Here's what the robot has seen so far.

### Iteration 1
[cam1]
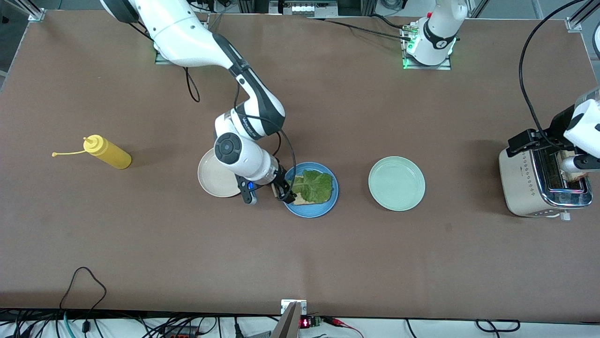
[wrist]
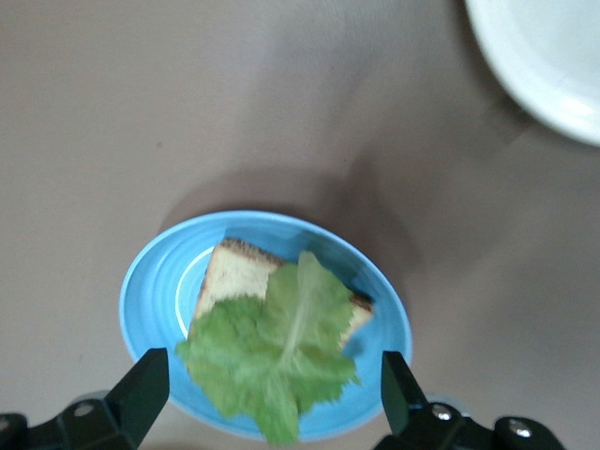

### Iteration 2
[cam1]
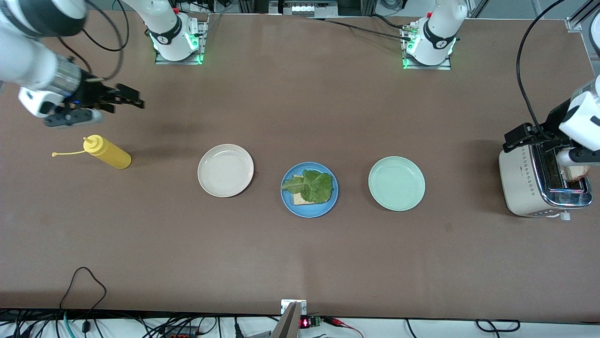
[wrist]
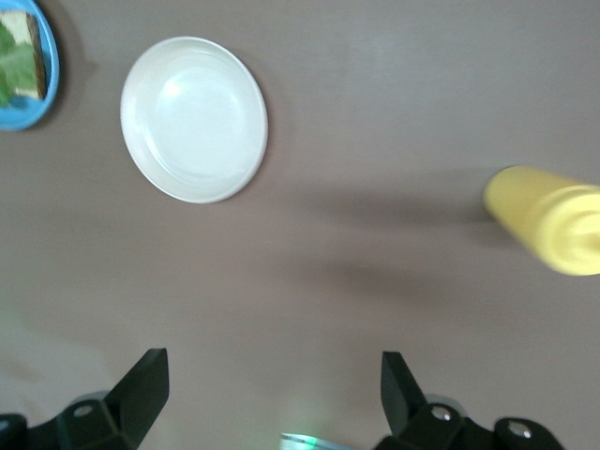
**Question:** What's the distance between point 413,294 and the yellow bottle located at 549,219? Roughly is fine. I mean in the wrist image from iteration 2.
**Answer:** Approx. 23 cm.

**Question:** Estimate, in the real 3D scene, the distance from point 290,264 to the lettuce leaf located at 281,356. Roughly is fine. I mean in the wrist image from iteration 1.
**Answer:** Approx. 5 cm.

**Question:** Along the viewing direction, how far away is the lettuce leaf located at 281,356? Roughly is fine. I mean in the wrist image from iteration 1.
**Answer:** Approx. 19 cm.

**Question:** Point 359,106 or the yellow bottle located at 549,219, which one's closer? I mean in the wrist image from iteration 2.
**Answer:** The yellow bottle located at 549,219.

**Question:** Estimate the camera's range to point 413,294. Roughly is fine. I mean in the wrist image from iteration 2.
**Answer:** Approx. 47 cm.

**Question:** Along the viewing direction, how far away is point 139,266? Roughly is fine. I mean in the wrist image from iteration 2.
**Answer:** Approx. 56 cm.

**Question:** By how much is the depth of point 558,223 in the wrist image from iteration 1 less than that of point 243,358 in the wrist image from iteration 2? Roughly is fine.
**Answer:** 35 cm.

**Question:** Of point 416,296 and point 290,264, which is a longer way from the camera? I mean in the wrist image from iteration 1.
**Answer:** Point 416,296.

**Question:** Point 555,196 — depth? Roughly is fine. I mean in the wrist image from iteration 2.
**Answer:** Approx. 27 cm.

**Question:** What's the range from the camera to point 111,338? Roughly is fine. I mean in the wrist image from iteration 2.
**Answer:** Approx. 61 cm.

